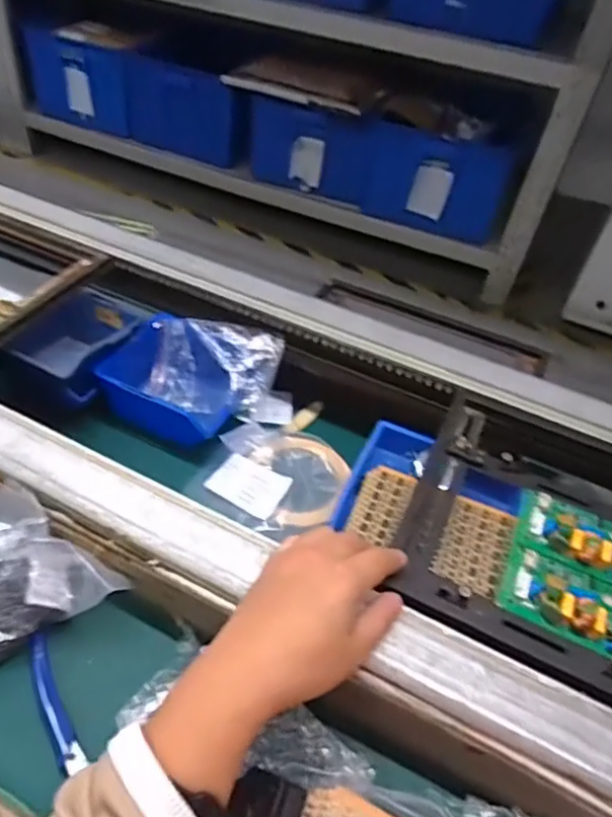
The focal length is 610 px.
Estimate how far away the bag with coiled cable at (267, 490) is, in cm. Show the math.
Opposite edges: (215, 450), (334, 510)
True size ~ 12.4 cm
Apparent size = sqrt((334 - 215)**2 + (510 - 450)**2) = 133 px
Distance from the camera = focal length * true size / apparent size = 610 * 12.4 / 133 = 56.9 cm
